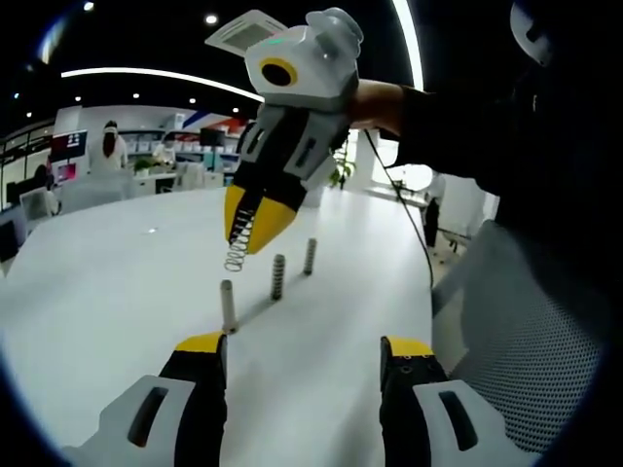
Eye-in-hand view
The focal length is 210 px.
The real-world distance between the bare pin at pixel [229, 305] and the held spring at pixel [236, 248] is approximately 0.055 metres.
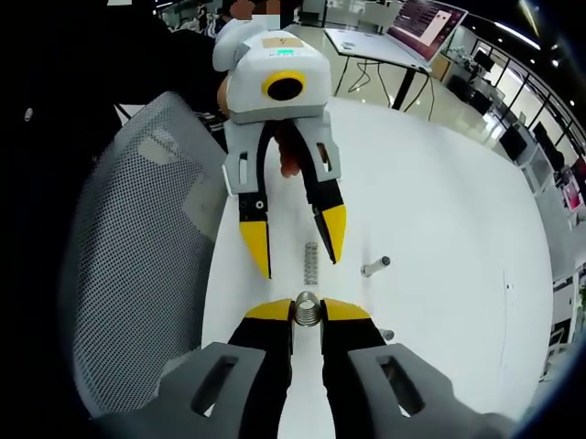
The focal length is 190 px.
The real-world distance between point [146, 262] and point [428, 281] is approximately 0.377 metres.
